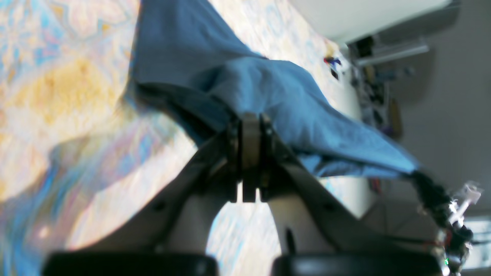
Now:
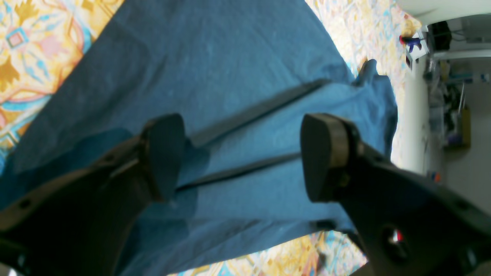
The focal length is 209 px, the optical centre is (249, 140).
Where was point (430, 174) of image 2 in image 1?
hidden
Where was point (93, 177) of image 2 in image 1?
on the gripper
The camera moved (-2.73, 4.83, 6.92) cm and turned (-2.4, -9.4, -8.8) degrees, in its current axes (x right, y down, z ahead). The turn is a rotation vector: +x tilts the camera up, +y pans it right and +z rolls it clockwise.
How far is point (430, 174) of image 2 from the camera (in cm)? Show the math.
In image 1: hidden, so can't triangulate
Depth ~ 113.0 cm
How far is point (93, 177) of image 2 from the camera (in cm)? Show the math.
In image 1: it moves with the camera, so can't triangulate
Depth ~ 6.2 cm
